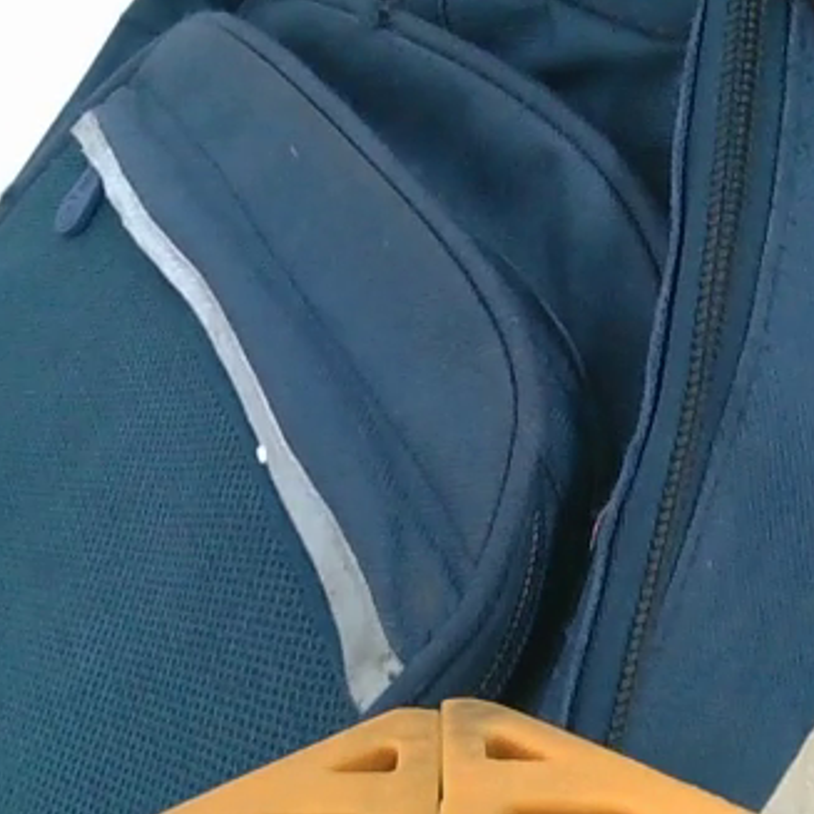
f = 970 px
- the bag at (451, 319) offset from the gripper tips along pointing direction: 7.8 centimeters
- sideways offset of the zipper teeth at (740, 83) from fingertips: 4.1 centimeters right
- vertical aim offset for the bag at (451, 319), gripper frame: 1.4 centimeters up
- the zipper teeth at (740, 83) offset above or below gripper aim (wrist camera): 5.3 centimeters up
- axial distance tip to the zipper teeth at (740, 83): 6.5 centimeters
